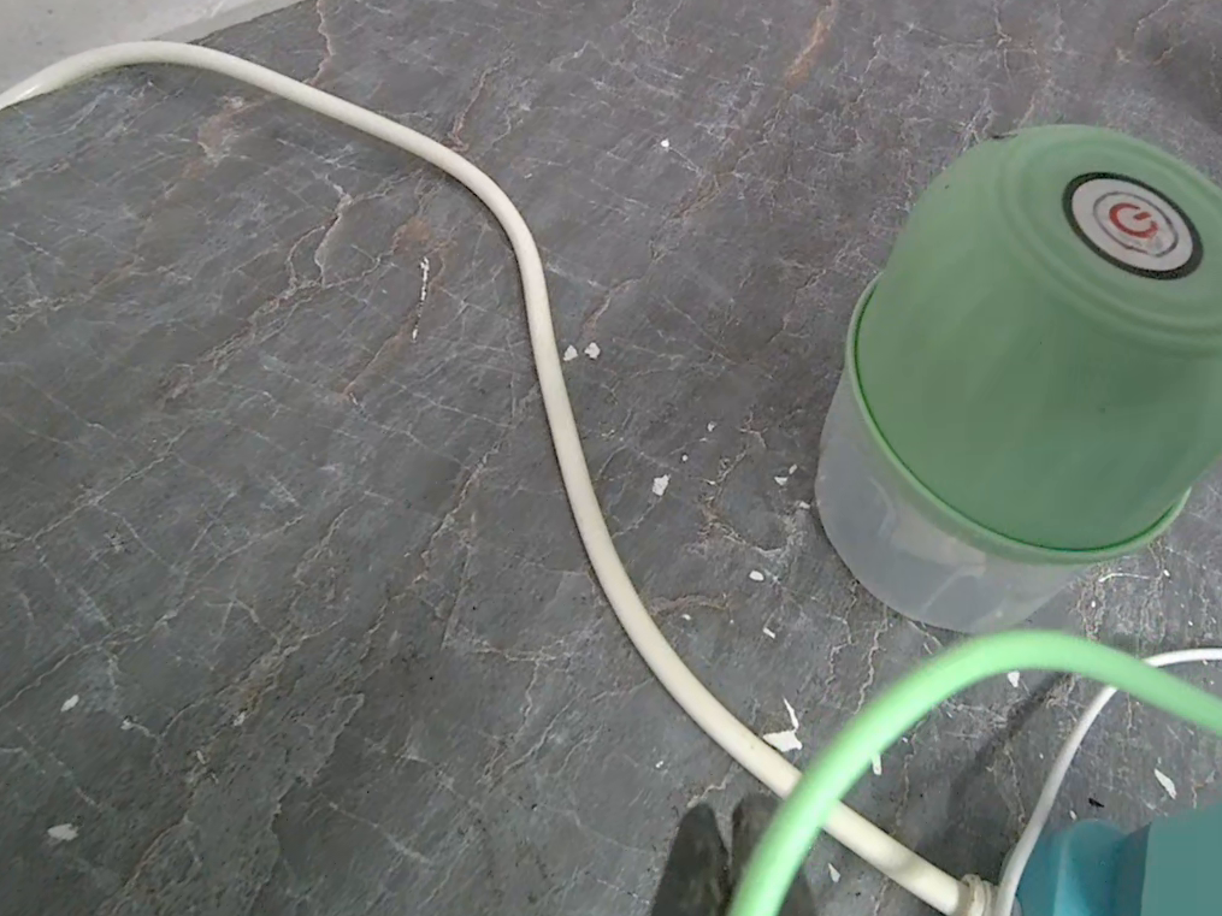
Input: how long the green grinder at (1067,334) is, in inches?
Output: 4.8 inches.
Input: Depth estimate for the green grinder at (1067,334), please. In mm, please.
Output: 151 millimetres.
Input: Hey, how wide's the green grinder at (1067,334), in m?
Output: 0.080 metres.
